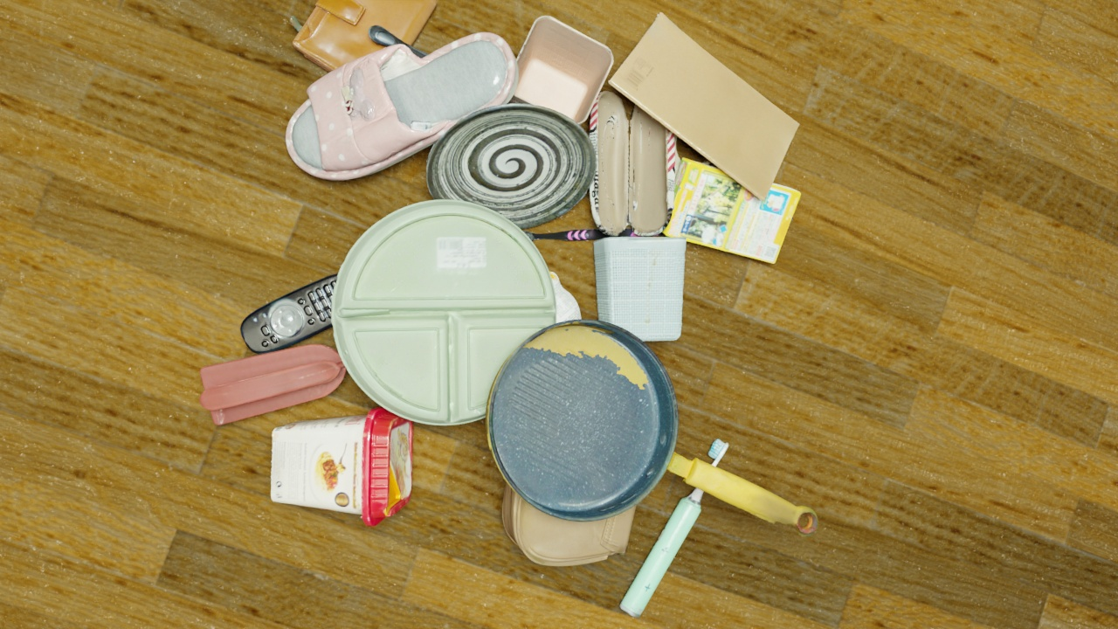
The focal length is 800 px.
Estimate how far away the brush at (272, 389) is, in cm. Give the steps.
Edge pixels: (199, 400), (342, 363)
True span across the line of sight ≈ 15.4 cm
Span in pixels = √((342 − 199)² + (400 − 363)²) = 148 px
Depth = focal length × true span / span in pixels = 800 × 15.4 / 148 = 83.2 cm
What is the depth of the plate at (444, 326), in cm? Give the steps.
Edge pixels: (332, 315), (556, 315)
True span across the line of sight ≈ 22.5 cm
Span in pixels = 556 − 332 = 224 px
Depth = focal length × true span / span in pixels = 800 × 22.5 / 224 = 80.4 cm
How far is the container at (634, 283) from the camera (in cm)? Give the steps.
Edge pixels: (645, 237), (645, 341)
True span across the line of sight ≈ 11.5 cm
Span in pixels = 341 − 237 = 104 px
Depth = focal length × true span / span in pixels = 800 × 11.5 / 104 = 88.5 cm
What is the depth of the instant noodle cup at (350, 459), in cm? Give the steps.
Edge pixels: (270, 469), (412, 469)
True span across the line of sight ≈ 14.7 cm
Span in pixels = 412 − 270 = 142 px
Depth = focal length × true span / span in pixels = 800 × 14.7 / 142 = 82.8 cm
